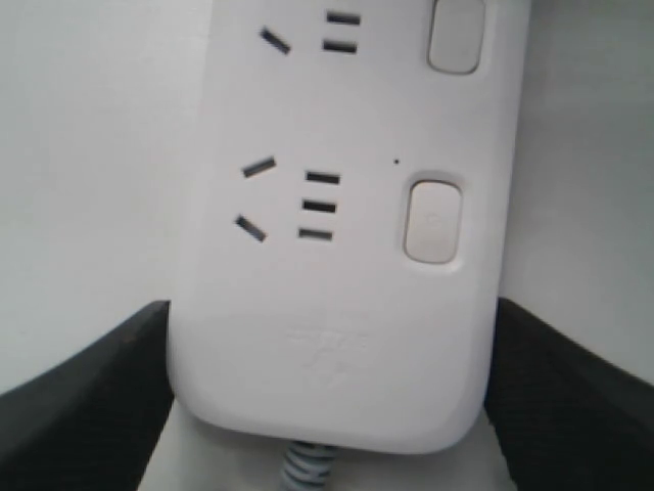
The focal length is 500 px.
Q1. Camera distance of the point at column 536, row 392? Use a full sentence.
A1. The point at column 536, row 392 sits 9.9 cm from the camera.

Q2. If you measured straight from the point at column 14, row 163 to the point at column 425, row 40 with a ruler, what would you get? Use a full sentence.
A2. Measured in 3D, the distance from the point at column 14, row 163 to the point at column 425, row 40 is 11.8 cm.

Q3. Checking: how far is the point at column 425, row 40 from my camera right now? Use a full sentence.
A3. The point at column 425, row 40 lies at roughly 11.4 cm from the camera.

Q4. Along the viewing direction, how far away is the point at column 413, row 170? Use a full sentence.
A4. The range from the camera to the point at column 413, row 170 is 11.1 cm.

